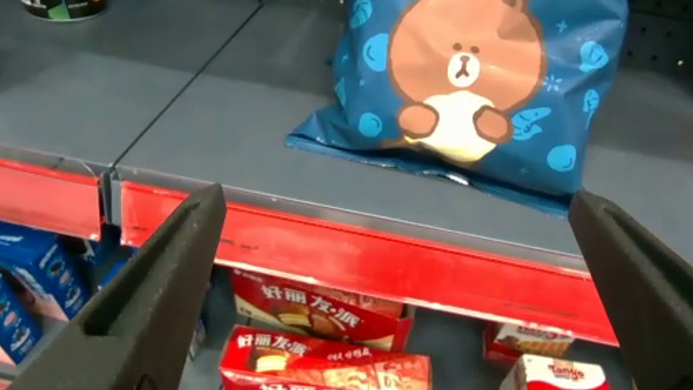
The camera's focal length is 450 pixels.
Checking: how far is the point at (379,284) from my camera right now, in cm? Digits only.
27.3

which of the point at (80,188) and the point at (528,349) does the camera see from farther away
point at (528,349)

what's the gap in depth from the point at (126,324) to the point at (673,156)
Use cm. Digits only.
26.8

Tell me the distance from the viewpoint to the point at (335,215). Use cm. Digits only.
27.5

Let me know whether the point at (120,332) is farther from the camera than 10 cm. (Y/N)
N

